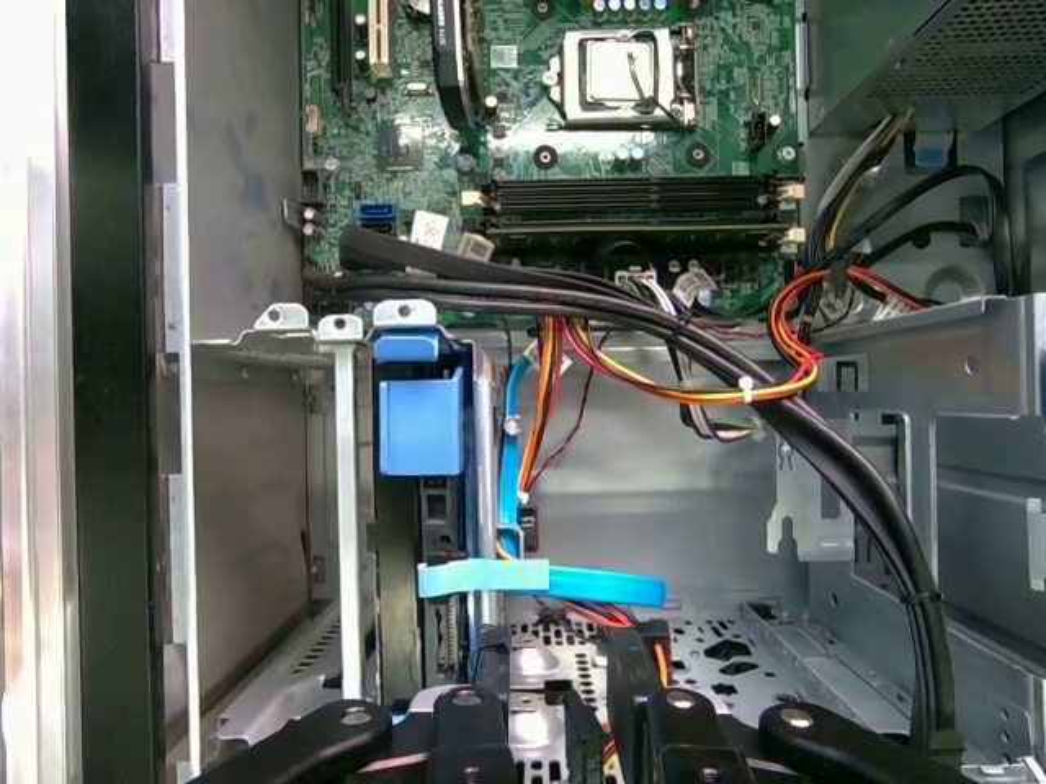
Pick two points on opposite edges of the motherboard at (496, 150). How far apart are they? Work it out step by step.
True size: about 24.3 cm
Opposite edges: (303, 150), (798, 150)
Size in pixels = 798 - 303 = 495 px
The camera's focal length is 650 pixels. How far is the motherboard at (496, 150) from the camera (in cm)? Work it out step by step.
Depth = focal length * true size / size in pixels = 650 * 24.3 / 495 = 31.9 cm
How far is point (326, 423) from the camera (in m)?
0.332
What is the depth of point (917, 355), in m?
0.224
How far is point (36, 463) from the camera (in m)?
0.338
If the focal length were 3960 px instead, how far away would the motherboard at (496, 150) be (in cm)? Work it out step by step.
Depth = focal length * true size / size in pixels = 3960 * 24.3 / 495 = 194.4 cm
